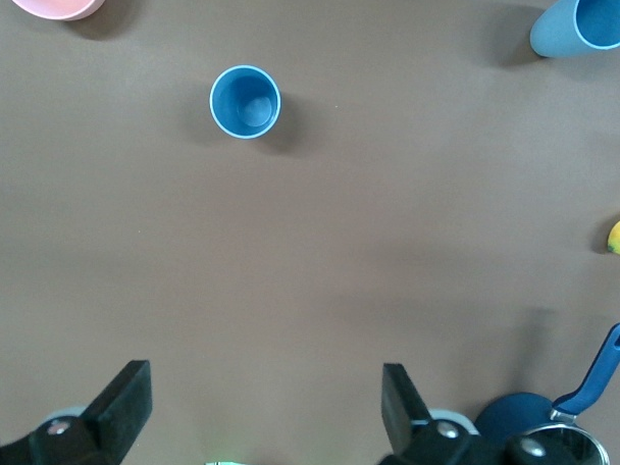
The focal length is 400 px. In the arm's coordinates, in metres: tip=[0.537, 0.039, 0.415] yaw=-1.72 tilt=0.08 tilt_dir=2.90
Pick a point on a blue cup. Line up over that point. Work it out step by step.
Blue cup: at (245, 95)
Going straight down, the gripper lands at: (287, 213)
Gap right in the picture: about -0.054 m
Gap up in the picture: about 0.163 m
Picture right, in the arm's axes = (cos(yaw), sin(yaw)) = (cos(-1.72), sin(-1.72)) = (-0.149, -0.989)
Picture up, in the arm's axes = (-sin(yaw), cos(yaw)) = (0.989, -0.149)
Move = gap right * picture right + gap up * picture up = -0.054 * (-0.149, -0.989) + 0.163 * (0.989, -0.149) = (0.169, 0.029) m
Target = tip + move = (0.537, 0.039) + (0.169, 0.029) = (0.706, 0.068) m
Distance to move = sqrt(0.169^2 + 0.029^2) = 0.171 m
Already lined up (within 0.02 m)? 0.171 >= 0.02, so no
